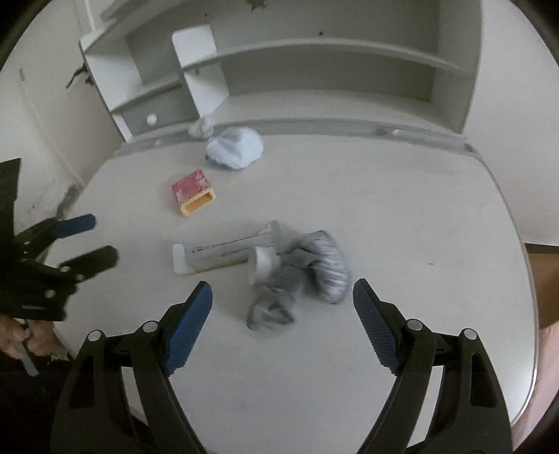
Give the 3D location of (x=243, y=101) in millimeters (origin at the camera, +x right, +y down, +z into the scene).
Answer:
(-79, -264, 394)

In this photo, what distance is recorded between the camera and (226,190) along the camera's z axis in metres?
0.235

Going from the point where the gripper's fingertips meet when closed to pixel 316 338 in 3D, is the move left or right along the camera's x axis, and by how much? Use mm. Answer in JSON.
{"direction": "right", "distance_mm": 24}

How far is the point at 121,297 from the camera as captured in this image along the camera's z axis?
0.172m

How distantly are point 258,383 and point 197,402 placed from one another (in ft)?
0.175

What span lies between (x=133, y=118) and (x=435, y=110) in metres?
0.671

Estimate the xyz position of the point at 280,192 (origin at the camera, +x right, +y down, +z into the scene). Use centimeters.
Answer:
(0.0, -3.5, 22.0)

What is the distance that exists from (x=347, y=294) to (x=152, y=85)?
53.8 cm

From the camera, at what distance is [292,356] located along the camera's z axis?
5.12 inches

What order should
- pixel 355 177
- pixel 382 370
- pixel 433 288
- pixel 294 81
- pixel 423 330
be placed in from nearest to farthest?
pixel 423 330
pixel 382 370
pixel 433 288
pixel 355 177
pixel 294 81

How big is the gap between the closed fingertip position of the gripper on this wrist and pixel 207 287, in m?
0.046

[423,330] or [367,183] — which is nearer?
[423,330]

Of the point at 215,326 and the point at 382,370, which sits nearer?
the point at 382,370

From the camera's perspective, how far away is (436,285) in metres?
0.137

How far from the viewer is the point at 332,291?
5.16 inches

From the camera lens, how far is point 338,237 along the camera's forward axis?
0.590ft

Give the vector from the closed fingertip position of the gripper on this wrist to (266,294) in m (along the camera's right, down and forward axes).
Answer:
(-0.010, 0.007, 0.003)

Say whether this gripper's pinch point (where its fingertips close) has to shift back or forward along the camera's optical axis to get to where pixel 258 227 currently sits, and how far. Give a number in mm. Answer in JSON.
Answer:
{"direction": "forward", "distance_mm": 68}

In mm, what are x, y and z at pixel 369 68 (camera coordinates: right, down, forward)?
(181, -323, 323)

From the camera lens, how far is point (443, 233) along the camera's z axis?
6.41 inches

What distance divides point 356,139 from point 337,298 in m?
0.215

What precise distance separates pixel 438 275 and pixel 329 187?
13.7 centimetres

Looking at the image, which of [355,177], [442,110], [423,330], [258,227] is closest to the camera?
[423,330]

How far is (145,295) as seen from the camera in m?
0.171

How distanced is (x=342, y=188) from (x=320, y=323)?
0.439 ft

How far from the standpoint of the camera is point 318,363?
0.124 metres

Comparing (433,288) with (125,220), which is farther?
(125,220)
